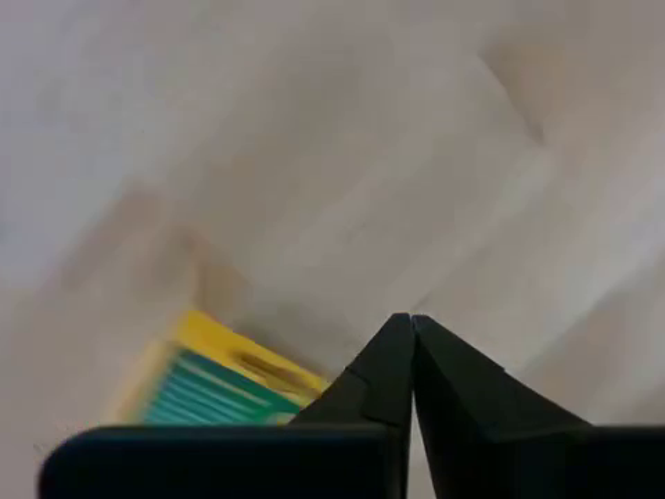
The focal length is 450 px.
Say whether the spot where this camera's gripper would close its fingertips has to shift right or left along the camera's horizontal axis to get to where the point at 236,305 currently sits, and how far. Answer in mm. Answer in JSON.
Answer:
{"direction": "left", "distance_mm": 50}

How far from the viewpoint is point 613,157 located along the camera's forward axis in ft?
0.447

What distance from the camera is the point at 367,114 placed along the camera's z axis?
131mm

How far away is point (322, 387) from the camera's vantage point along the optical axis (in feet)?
0.522

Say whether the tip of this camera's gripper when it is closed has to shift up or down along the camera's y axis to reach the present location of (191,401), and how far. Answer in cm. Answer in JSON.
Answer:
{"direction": "down", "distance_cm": 3.0}

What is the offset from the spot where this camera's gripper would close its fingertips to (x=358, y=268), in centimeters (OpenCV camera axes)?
(-1.1, -1.4, 3.8)

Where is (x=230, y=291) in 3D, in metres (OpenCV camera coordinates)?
(-0.032, 0.014, 0.146)

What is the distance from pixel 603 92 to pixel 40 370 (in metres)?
0.198

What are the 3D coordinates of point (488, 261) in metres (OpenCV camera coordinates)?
(0.053, 0.004, 0.147)

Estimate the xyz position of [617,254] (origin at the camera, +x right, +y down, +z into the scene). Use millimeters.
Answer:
(99, 2, 147)

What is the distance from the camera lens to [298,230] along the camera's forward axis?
141 millimetres

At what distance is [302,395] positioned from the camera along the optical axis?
0.157m

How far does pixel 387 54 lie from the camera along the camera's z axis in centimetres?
12.6

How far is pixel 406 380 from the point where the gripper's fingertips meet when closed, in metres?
0.038

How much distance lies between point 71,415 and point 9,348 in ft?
0.097

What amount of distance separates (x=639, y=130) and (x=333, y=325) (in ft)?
0.384

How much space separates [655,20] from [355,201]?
104 millimetres

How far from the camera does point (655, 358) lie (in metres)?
0.162

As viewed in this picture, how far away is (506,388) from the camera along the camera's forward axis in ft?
0.217

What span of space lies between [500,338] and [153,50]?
0.466 ft

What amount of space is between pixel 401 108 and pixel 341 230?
1.61 inches

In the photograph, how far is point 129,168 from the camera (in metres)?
0.133
